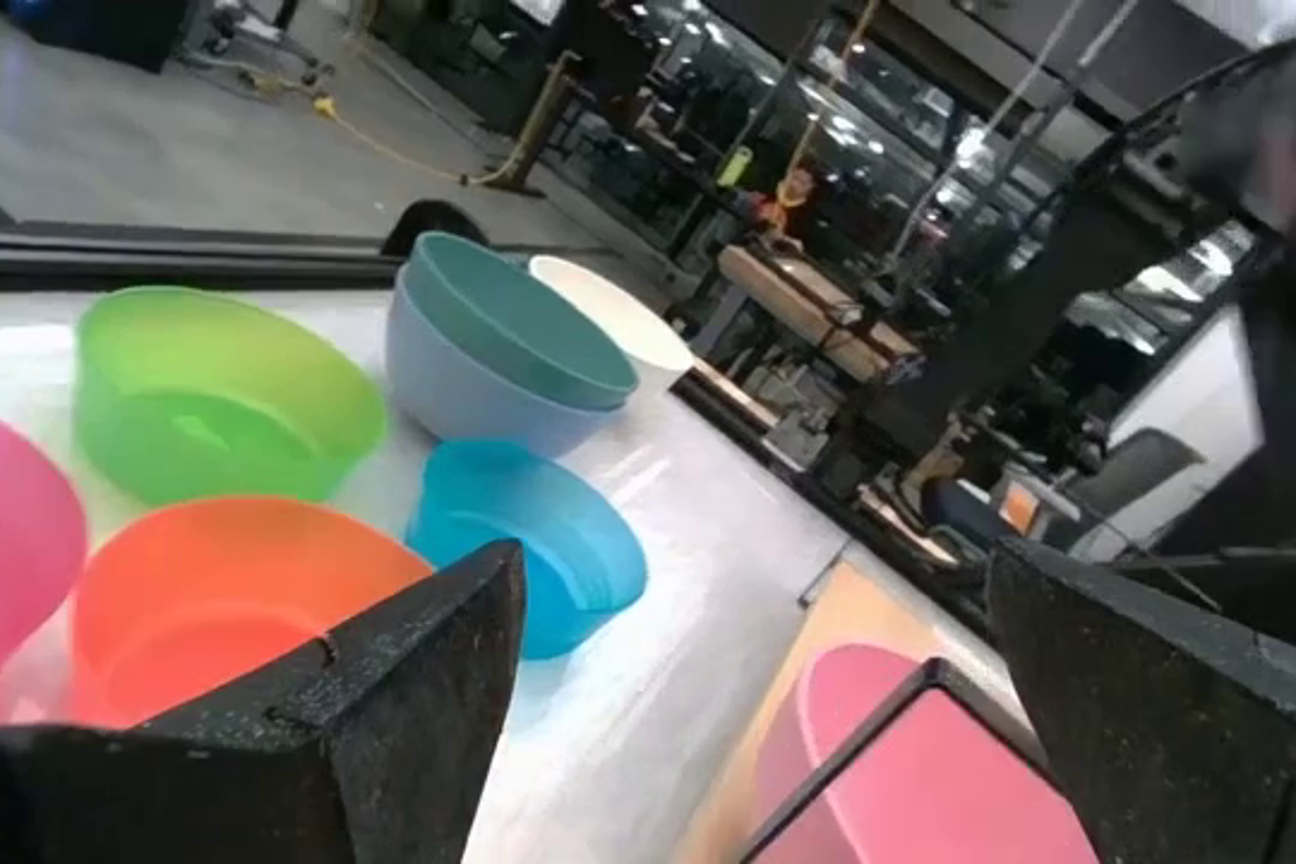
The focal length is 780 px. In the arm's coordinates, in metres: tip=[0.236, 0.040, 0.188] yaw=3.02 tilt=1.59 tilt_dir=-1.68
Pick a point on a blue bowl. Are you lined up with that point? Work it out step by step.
Blue bowl: pixel (498, 493)
Going straight down, the gripper lands: below the image
Offset right in the image ≈ -0.032 m
Offset up in the image ≈ 0.270 m
Image right, in the arm's axes = (cos(yaw), sin(yaw)) = (cos(3.02), sin(3.02)) = (-0.993, 0.121)
Image up, in the arm's axes = (-sin(yaw), cos(yaw)) = (-0.121, -0.993)
Move = offset right × image right + offset up × image up = -0.032 × (-0.993, 0.121) + 0.270 × (-0.121, -0.993) = (-0.001, -0.272) m
Target = tip + move = (0.236, 0.040) + (-0.001, -0.272) = (0.235, -0.232) m
Length of the move = √((-0.001)² + (-0.272)²) = 0.272 m
Lined up (within 0.02 m)? 0.272 ≥ 0.02, so no
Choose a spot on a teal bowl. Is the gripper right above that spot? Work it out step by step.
Teal bowl: pixel (550, 368)
Going straight down, the gripper lands: below the image
Offset right in the image ≈ -0.044 m
Offset up in the image ≈ 0.282 m
Image right, in the arm's axes = (cos(yaw), sin(yaw)) = (cos(3.02), sin(3.02)) = (-0.993, 0.121)
Image up, in the arm's axes = (-sin(yaw), cos(yaw)) = (-0.121, -0.993)
Move = offset right × image right + offset up × image up = -0.044 × (-0.993, 0.121) + 0.282 × (-0.121, -0.993) = (0.010, -0.285) m
Target = tip + move = (0.236, 0.040) + (0.010, -0.285) = (0.246, -0.245) m
Length of the move = √(0.010² + (-0.285)²) = 0.285 m
Lined up (within 0.02 m)? 0.285 ≥ 0.02, so no
